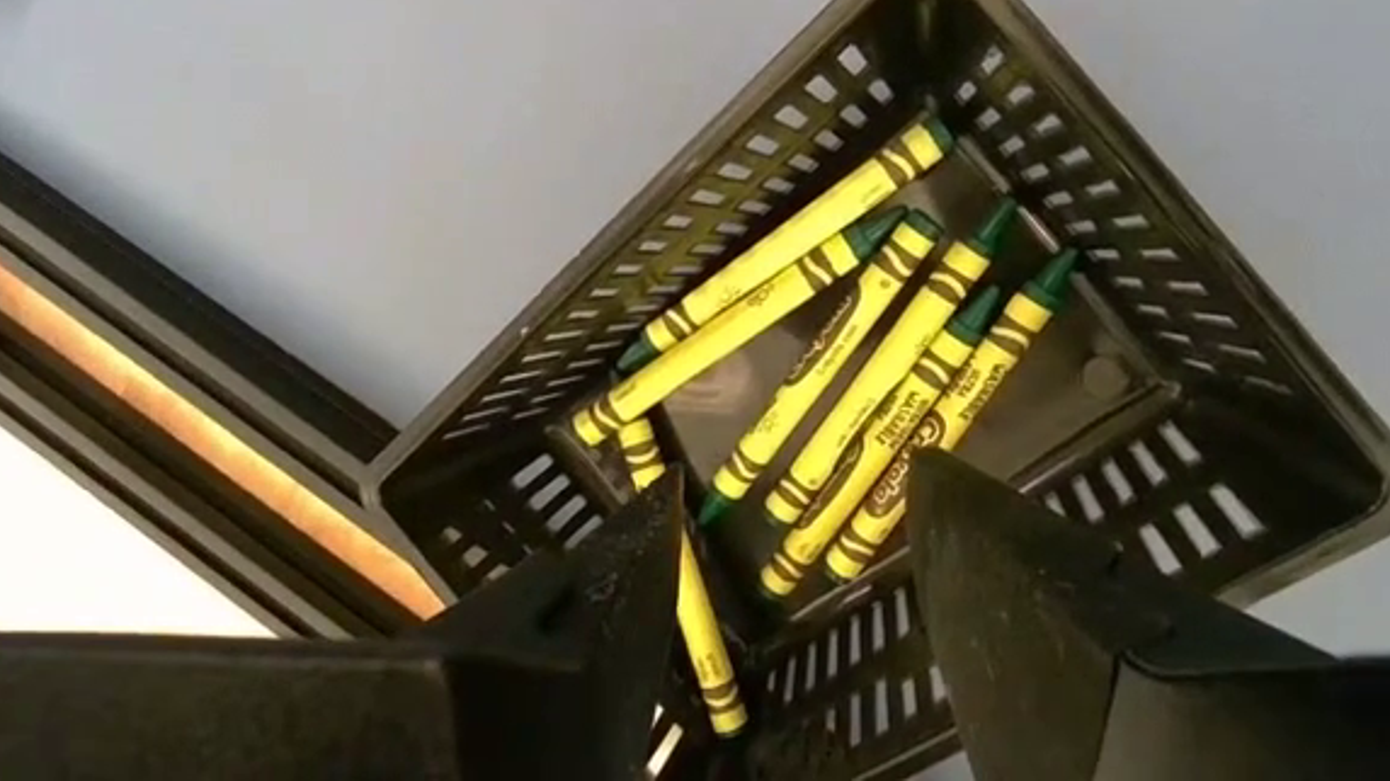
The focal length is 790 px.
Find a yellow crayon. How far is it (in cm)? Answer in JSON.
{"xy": [850, 246], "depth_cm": 17.2}
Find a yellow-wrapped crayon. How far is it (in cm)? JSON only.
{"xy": [872, 452], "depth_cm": 17.4}
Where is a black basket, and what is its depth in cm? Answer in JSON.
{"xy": [1177, 420], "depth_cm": 16.2}
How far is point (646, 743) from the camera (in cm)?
7.9
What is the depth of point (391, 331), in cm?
22.3
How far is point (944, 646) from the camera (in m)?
0.09
